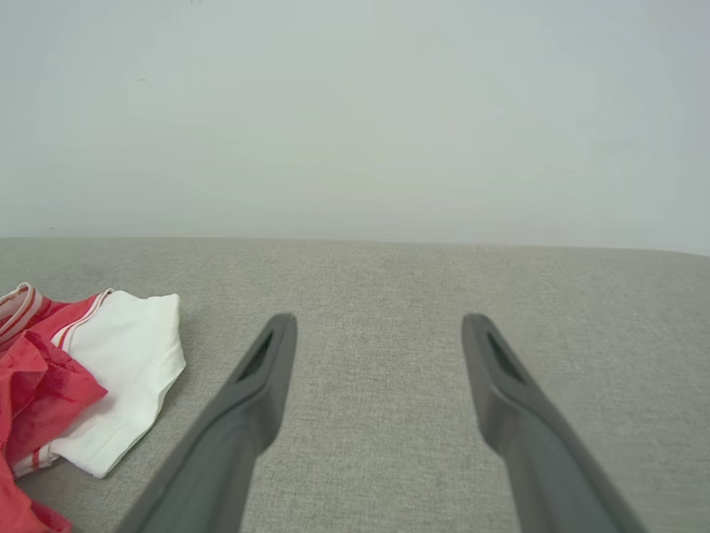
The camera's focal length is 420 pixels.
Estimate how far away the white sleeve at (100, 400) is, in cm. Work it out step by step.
Real span: about 13.0 cm
Edge pixels: (68, 459), (158, 297)
Apparent span = sqrt((158 - 68)^2 + (459 - 297)^2) = 185 px
Depth = focal length * real span / apparent span = 420 * 13.0 / 185 = 29.5 cm
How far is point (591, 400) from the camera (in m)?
0.270
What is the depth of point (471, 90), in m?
0.513
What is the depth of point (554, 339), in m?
0.318
